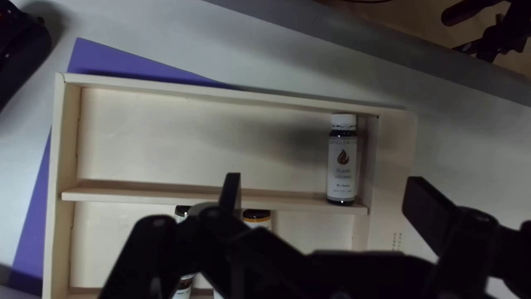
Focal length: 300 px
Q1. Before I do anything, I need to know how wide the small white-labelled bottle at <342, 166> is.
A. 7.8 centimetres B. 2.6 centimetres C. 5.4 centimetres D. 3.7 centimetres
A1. B

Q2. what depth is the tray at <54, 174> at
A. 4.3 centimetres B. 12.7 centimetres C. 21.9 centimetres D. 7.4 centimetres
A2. C

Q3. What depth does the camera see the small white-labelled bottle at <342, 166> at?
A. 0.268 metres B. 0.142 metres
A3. A

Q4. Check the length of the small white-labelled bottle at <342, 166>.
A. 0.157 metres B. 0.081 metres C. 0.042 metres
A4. B

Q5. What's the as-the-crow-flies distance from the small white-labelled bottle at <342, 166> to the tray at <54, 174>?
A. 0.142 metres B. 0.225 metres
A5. B

